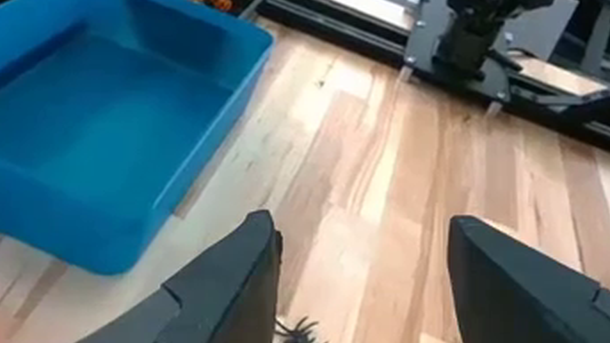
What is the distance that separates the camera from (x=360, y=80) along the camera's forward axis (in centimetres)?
61.7

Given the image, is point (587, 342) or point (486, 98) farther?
point (486, 98)

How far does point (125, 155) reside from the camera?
0.43 m

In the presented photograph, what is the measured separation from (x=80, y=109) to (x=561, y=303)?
44.8 cm

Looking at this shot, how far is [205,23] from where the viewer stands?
19.99 inches

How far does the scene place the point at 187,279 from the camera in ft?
0.25

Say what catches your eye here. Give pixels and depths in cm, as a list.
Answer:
- blue bin [84,112]: 45.8 cm

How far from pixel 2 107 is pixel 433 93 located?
1.396 ft

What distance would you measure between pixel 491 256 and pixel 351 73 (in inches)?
21.70

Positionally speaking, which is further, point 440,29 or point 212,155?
point 440,29

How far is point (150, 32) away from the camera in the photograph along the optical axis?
0.53 meters

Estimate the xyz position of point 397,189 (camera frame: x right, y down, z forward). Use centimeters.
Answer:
(8.0, 1.5, 49.5)

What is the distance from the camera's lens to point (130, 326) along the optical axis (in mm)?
65

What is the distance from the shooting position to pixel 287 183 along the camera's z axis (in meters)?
0.46

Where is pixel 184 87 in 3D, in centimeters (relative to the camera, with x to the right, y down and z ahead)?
(-10.8, -7.6, 51.8)

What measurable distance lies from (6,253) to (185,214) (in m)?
0.11

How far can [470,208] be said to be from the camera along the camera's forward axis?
0.50 metres

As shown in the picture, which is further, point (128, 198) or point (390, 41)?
point (390, 41)
